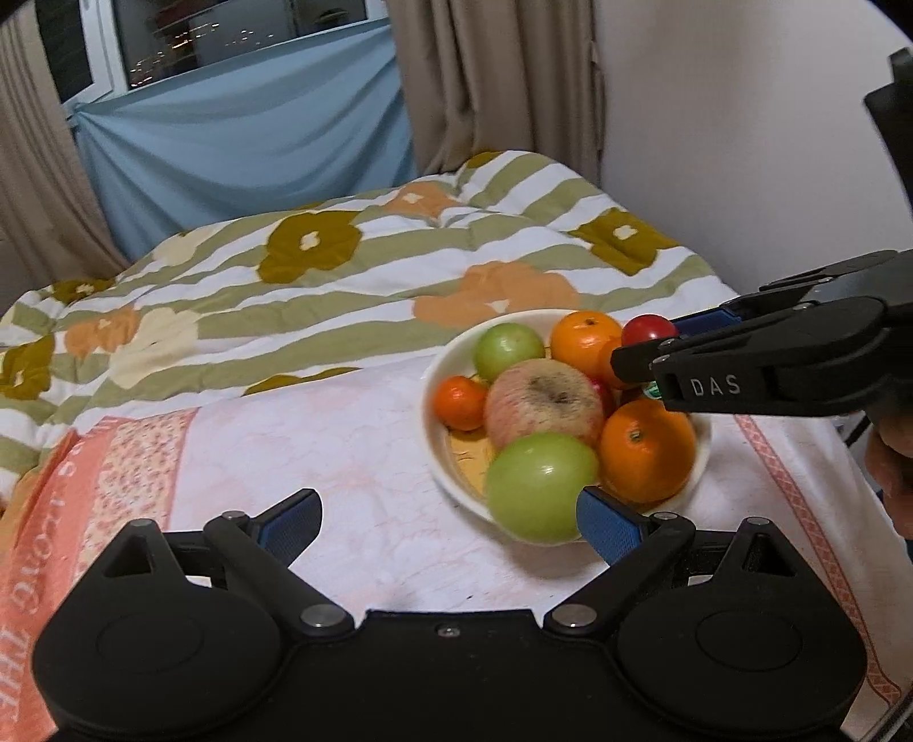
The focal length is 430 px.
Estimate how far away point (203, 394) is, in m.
0.675
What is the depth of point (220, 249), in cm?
95.6
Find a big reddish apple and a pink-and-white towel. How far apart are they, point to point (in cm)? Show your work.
Big reddish apple: pixel (542, 400), depth ≈ 23.1 cm
Pink-and-white towel: pixel (319, 451), depth ≈ 30.8 cm
Gap in the image plane ≈ 15.3 cm
Depth gap = 30.8 - 23.1 = 7.7 cm
Straight-line distance = √(gap in the image plane² + depth gap²) = √(15.3² + 7.7²) = 17.1 cm
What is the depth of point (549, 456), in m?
0.189
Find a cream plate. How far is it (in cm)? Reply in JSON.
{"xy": [436, 451], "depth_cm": 26.3}
